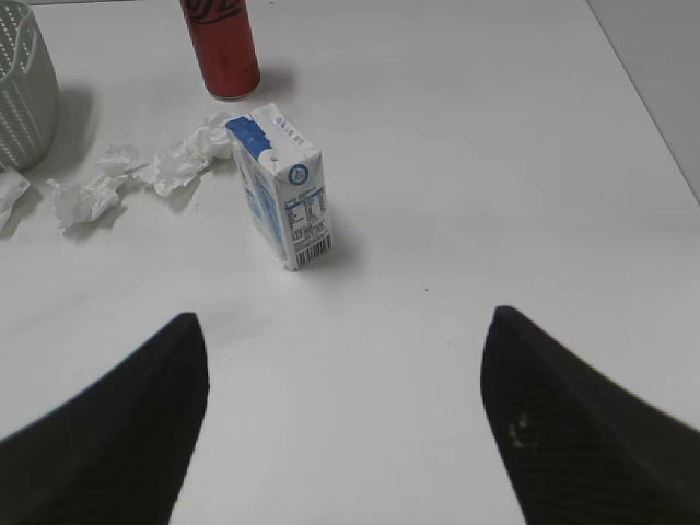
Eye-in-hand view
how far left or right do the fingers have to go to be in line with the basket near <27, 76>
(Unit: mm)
246 mm to the left.

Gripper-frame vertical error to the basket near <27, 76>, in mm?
16 mm up.

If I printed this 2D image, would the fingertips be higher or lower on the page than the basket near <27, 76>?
Lower.

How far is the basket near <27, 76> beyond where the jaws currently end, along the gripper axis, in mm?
351 mm.

